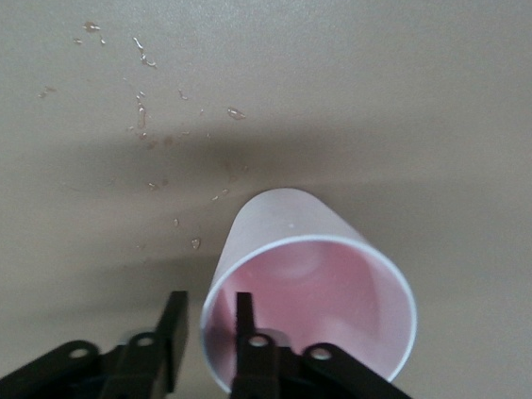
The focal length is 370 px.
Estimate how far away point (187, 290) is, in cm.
21.6
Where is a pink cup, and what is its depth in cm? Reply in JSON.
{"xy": [321, 285], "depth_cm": 18.8}
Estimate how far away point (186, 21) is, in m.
0.17
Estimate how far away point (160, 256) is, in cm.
20.9
